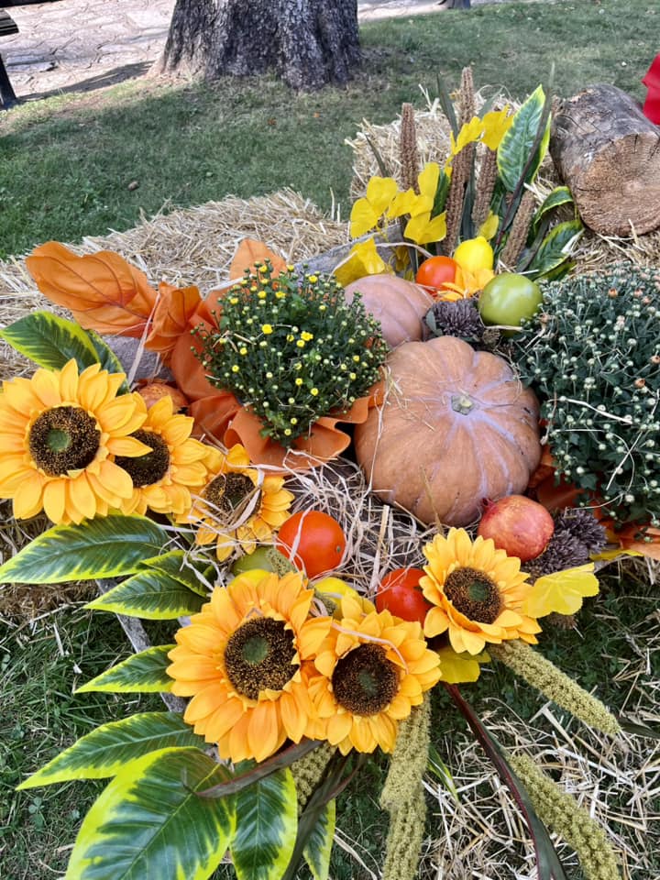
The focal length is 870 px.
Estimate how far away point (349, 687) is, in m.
0.832
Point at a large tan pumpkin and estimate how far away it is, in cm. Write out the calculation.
Position in the image: (448, 432)
Edge pixels: (408, 509), (489, 353)
Span in the image = sqrt((489 - 408)^2 + (509 - 353)^2) = 176 px
Physical span ≈ 21.7 cm
Distance from the camera = focal length * physical span / span in the image = 870 * 21.7 / 176 = 107.3 cm
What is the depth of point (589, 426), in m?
1.017
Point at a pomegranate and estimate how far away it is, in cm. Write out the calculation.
Position in the image: (517, 526)
Edge pixels: (483, 512), (549, 538)
Span in the image = sqrt((549 - 483)^2 + (538 - 512)^2) = 71 px
Physical span ≈ 8.0 cm
Distance from the camera = focal length * physical span / span in the image = 870 * 8.0 / 71 = 98.0 cm
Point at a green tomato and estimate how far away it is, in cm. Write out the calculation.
Position in the image: (509, 301)
Edge pixels: (479, 313), (540, 288)
Span in the image = sqrt((540 - 479)^2 + (313 - 288)^2) = 66 px
Physical span ≈ 8.7 cm
Distance from the camera = focal length * physical span / span in the image = 870 * 8.7 / 66 = 114.7 cm
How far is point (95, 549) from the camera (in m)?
0.945
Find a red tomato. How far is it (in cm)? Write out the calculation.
Position in the image: (312, 542)
Edge pixels: (282, 524), (341, 558)
Span in the image = sqrt((341 - 282)^2 + (558 - 524)^2) = 68 px
Physical span ≈ 7.6 cm
Distance from the camera = focal length * physical span / span in the image = 870 * 7.6 / 68 = 97.2 cm
